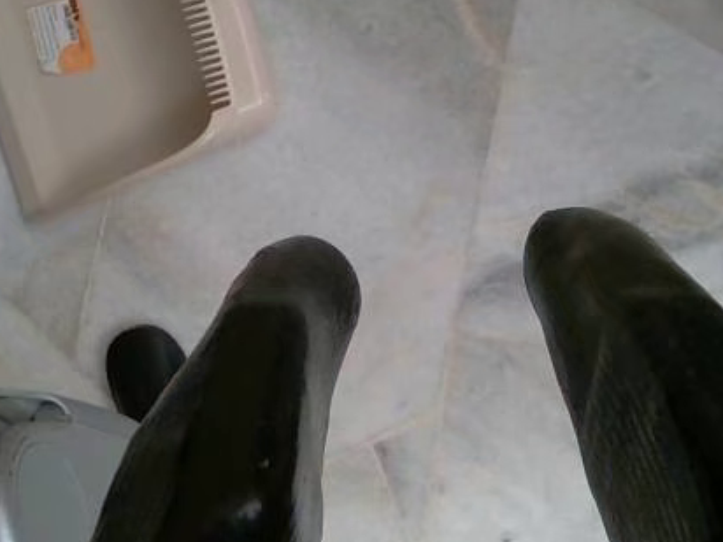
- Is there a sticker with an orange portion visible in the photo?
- Yes, there is.
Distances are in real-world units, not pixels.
- How long would a straight line from the point at (637,16) to the point at (385,377) be?
- Roughly 42.0 centimetres.
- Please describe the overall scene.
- The photo looks down at a pale, marble-patterned tiled floor, with two dark gripper fingers extending upward from the bottom edge. A beige plastic dustpan with a row of comb-like teeth and a label lies at the upper left. At the lower left, a grey object is partly visible beside a dark rounded shape.
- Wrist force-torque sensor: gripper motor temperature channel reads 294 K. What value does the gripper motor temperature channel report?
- 294 K.
- Not the pixel distance, the real one: how far is the point at (422,477) from the point at (525,78)?
- Roughly 38.2 centimetres.
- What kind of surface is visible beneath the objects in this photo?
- A pale, marble-like tiled floor.
- The point at (395,139) and the dustpan at (106,21): distance?
- Roughly 27.7 centimetres.
- Give me the range from the camera to the point at (385,377).
- Roughly 65.0 centimetres.
